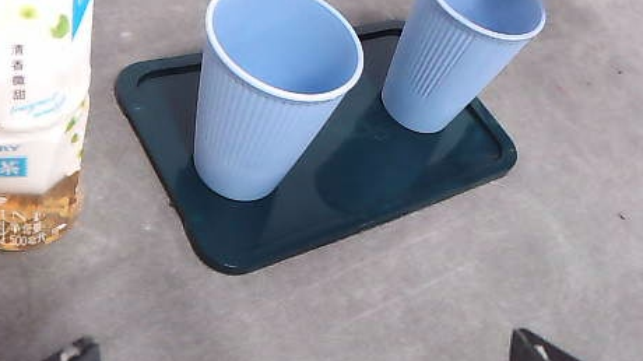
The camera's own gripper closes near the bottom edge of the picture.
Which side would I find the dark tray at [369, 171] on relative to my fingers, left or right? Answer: Hmm, right.
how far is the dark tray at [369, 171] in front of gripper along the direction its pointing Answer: That'd be 12 inches.
